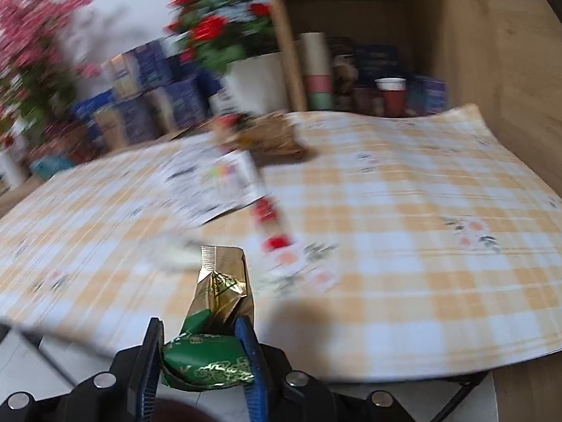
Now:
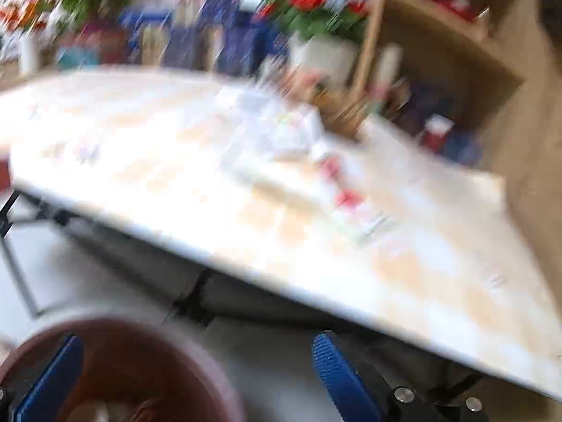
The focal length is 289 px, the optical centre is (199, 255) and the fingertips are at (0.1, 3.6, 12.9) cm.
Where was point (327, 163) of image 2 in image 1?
[258, 208]
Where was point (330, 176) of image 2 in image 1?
[261, 222]
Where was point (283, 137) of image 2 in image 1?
[218, 192]
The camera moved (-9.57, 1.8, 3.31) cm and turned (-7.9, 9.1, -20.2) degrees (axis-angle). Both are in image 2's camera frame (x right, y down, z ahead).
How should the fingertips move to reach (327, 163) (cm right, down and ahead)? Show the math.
Same point in image 1: (258, 208)
Lens distortion: too large to triangulate
Estimated depth ≈ 27.7 cm
Right of the camera ≈ 13.7 cm
Down from the camera ≈ -9.9 cm
From the fingertips = (right, down, depth) − fingertips = (13.7, -9.9, 27.7) − (0.1, 3.6, 12.9) = (13.6, -13.5, 14.8) cm
Between the fingers? no
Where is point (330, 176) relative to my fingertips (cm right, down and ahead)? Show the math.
Same point in image 1: (261, 222)
Lens distortion: too large to triangulate
Estimated depth ≈ 26.0 cm
Right of the camera ≈ 13.1 cm
Down from the camera ≈ -7.9 cm
From the fingertips = (right, down, depth) − fingertips = (13.1, -7.9, 26.0) − (0.1, 3.6, 12.9) = (13.0, -11.5, 13.1) cm
Between the fingers? no
